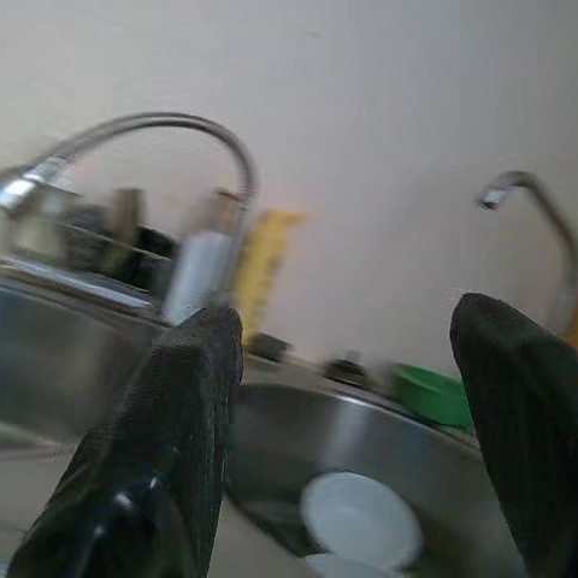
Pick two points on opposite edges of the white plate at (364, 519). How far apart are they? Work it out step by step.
True size ≈ 15.3 cm
Endpoints: (301, 498), (422, 539)
Apparent size = √((422 − 301)² + (539 − 498)²) = 128 px
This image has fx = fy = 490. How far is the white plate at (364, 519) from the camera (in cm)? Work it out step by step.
Distance from the camera = focal length × true size ÷ apparent size = 490 × 15.3 ÷ 128 = 58.6 cm
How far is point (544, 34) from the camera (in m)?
0.816
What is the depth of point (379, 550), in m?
0.558
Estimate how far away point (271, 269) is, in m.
0.655
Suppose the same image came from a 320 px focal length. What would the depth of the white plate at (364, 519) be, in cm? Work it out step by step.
Distance from the camera = focal length × true size ÷ apparent size = 320 × 15.3 ÷ 128 = 38.2 cm
